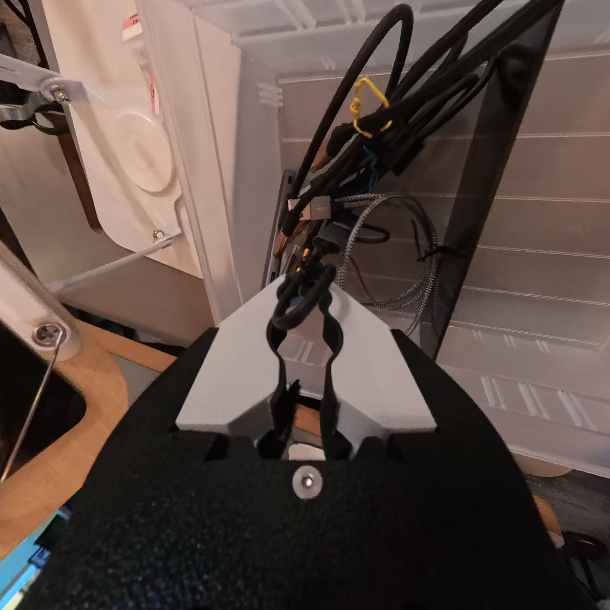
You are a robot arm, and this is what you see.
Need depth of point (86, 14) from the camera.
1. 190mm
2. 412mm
1
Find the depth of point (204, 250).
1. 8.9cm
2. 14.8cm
2
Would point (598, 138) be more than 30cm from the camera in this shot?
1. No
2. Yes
1
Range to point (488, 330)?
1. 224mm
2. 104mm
1
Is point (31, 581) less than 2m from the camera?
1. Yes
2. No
2
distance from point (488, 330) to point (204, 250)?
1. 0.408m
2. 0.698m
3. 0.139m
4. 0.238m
4
